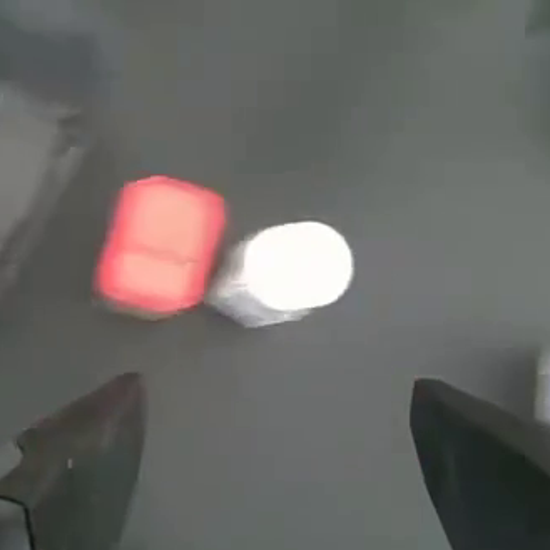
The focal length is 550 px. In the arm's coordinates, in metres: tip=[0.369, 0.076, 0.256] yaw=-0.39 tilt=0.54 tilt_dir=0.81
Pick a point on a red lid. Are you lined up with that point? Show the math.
Red lid: at (166, 231)
Going straight down, the gripper lands at: (165, 384)
Error right in the picture ≈ -0.008 m
Error up in the picture ≈ 0.081 m
Picture right, in the arm's axes = (cos(yaw), sin(yaw)) = (cos(-0.39), sin(-0.39)) = (0.925, -0.380)
Picture up, in the arm's axes = (-sin(yaw), cos(yaw)) = (0.380, 0.925)
Move = error right × picture right + error up × picture up = -0.008 × (0.925, -0.380) + 0.081 × (0.380, 0.925) = (0.023, 0.078) m
Goal = tip + move = (0.369, 0.076) + (0.023, 0.078) = (0.392, 0.154) m
Distance to move = √(0.023² + 0.078²) = 0.081 m
Lined up (within 0.02 m)? 0.081 ≥ 0.02, so no
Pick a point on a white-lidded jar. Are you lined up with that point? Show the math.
White-lidded jar: at (285, 276)
Going straight down, the gripper lands at: (165, 384)
Error right in the picture ≈ 0.050 m
Error up in the picture ≈ 0.055 m
Picture right, in the arm's axes = (cos(yaw), sin(yaw)) = (cos(-0.39), sin(-0.39)) = (0.925, -0.380)
Picture up, in the arm's axes = (-sin(yaw), cos(yaw)) = (0.380, 0.925)
Move = error right × picture right + error up × picture up = 0.050 × (0.925, -0.380) + 0.055 × (0.380, 0.925) = (0.067, 0.032) m
Goal = tip + move = (0.369, 0.076) + (0.067, 0.032) = (0.436, 0.108) m
Distance to move = √(0.067² + 0.032²) = 0.074 m
Lined up (within 0.02 m)? 0.074 ≥ 0.02, so no
